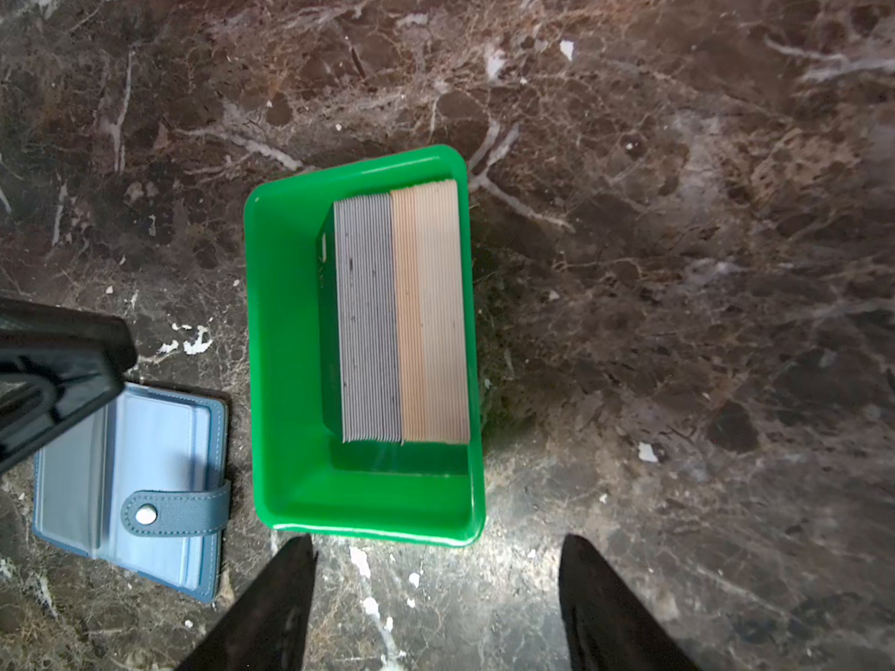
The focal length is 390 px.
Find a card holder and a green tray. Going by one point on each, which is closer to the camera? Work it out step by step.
Card holder: at (132, 497), depth: about 19.5 cm
Green tray: at (365, 489), depth: about 17.2 cm
Depths: 17.2 < 19.5
Closer to the camera: green tray
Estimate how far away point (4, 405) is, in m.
0.102
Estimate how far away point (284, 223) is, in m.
0.176
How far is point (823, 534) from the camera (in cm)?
13.6
